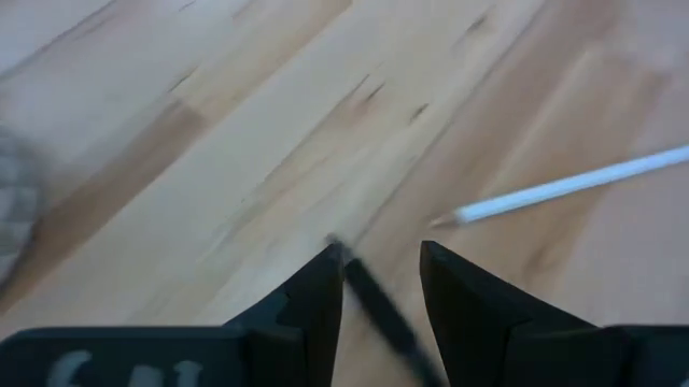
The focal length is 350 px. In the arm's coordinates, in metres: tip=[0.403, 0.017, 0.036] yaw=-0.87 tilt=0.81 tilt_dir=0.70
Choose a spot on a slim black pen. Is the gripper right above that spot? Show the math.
Slim black pen: at (376, 312)
Spot straight below the gripper: (373, 283)
Offset right in the image ≈ 0.001 m
Offset up in the image ≈ -0.011 m
Image right, in the arm's axes = (cos(yaw), sin(yaw)) = (cos(-0.87), sin(-0.87)) = (0.645, -0.764)
Image up, in the arm's axes = (-sin(yaw), cos(yaw)) = (0.764, 0.645)
Move = offset right × image right + offset up × image up = 0.001 × (0.645, -0.764) + (-0.011) × (0.764, 0.645) = (-0.008, -0.008) m
New position = tip + move = (0.403, 0.017) + (-0.008, -0.008) = (0.395, 0.009) m
Distance to move = √((-0.008)² + (-0.008)²) = 0.011 m
Lined up (within 0.02 m)? 0.011 < 0.02, so yes
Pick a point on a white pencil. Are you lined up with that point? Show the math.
White pencil: at (570, 185)
Spot straight below the gripper: (373, 283)
Offset right in the image ≈ 0.092 m
Offset up in the image ≈ 0.044 m
Image right, in the arm's axes = (cos(yaw), sin(yaw)) = (cos(-0.87), sin(-0.87)) = (0.645, -0.764)
Image up, in the arm's axes = (-sin(yaw), cos(yaw)) = (0.764, 0.645)
Move = offset right × image right + offset up × image up = 0.092 × (0.645, -0.764) + 0.044 × (0.764, 0.645) = (0.093, -0.042) m
New position = tip + move = (0.403, 0.017) + (0.093, -0.042) = (0.496, -0.025) m
Distance to move = √(0.093² + (-0.042)²) = 0.102 m
Lined up (within 0.02 m)? 0.102 ≥ 0.02, so no
